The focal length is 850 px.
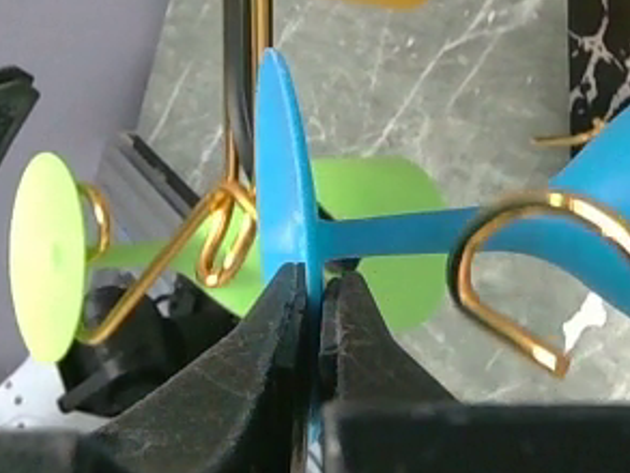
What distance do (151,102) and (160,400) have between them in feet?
2.451

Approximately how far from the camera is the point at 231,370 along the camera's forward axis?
98 millimetres

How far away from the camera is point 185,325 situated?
2.095ft

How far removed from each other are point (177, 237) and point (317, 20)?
0.417 metres

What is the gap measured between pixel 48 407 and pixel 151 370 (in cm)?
7.4

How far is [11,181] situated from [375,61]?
428 mm

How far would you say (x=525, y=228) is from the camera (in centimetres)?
16.7

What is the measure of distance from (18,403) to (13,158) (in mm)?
298

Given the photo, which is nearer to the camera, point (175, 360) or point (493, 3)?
point (493, 3)

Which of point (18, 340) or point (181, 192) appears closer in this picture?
point (181, 192)

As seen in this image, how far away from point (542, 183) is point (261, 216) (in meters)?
0.316

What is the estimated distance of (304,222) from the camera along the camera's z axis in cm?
14.9

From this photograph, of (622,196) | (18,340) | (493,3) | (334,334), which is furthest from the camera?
(18,340)

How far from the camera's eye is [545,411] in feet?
0.115

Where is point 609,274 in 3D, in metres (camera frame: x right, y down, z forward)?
(0.059, 0.008, 0.167)

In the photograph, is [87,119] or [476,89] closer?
[476,89]

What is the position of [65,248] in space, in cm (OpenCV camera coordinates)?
(-8.7, 0.4, 30.2)

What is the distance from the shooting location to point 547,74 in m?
0.468

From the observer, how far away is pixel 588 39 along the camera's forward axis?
16.74 inches

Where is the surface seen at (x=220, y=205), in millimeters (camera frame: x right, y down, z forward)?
(-25, -8, 222)

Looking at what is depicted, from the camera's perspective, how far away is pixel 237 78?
0.713ft

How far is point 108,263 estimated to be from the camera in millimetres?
287

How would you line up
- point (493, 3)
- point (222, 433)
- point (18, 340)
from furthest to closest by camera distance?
point (18, 340) > point (493, 3) > point (222, 433)
